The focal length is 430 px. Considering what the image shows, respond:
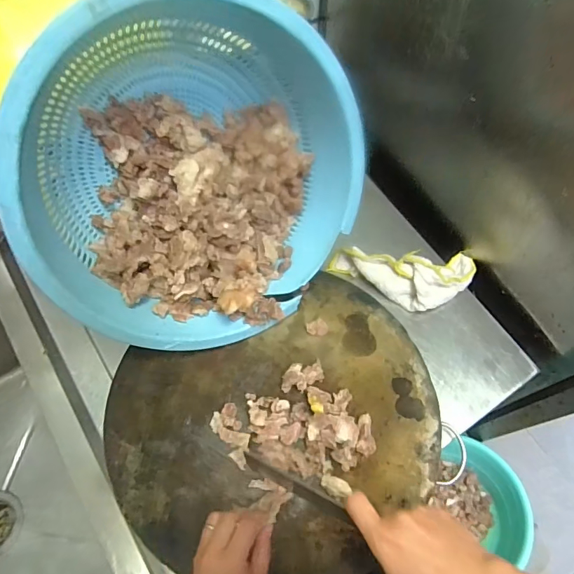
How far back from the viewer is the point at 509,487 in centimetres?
85.0

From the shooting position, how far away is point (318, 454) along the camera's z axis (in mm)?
492

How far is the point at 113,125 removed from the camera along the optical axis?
19.35 inches

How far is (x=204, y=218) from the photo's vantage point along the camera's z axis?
54.9 cm

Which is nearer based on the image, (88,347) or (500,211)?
(500,211)

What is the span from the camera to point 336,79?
1.535ft

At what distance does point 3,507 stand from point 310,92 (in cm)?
91.4

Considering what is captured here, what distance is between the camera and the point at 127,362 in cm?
55.6

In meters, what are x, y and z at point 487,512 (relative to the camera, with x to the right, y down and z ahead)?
(0.443, 0.499, 0.899)

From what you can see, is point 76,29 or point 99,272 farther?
point 99,272

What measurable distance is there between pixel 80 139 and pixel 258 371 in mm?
336

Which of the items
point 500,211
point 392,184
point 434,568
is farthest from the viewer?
point 392,184

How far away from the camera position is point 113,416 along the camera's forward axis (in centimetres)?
52.6

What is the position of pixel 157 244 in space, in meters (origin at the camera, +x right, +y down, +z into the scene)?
(-0.150, -0.049, 0.516)

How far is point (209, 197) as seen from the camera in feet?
1.778

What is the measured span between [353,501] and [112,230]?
40.1 cm

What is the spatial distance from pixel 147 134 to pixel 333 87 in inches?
8.64

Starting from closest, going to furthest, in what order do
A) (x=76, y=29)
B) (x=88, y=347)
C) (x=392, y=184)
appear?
1. (x=76, y=29)
2. (x=88, y=347)
3. (x=392, y=184)

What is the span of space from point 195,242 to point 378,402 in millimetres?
304

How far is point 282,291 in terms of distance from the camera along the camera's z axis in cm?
57.0

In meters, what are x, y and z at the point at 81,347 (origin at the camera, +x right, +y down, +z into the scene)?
(-0.281, 0.085, 0.608)

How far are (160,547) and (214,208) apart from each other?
397 mm

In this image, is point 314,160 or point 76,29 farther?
point 314,160
